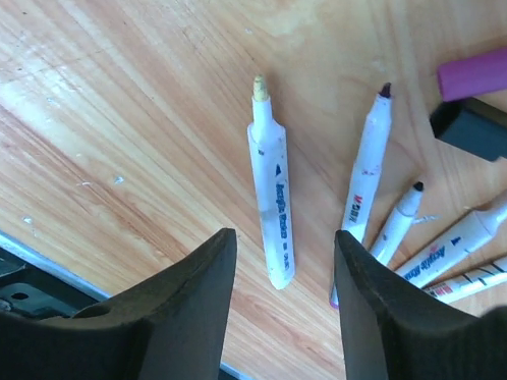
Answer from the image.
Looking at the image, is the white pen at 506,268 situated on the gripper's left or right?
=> Right
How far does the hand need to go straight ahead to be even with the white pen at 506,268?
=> 0.7cm
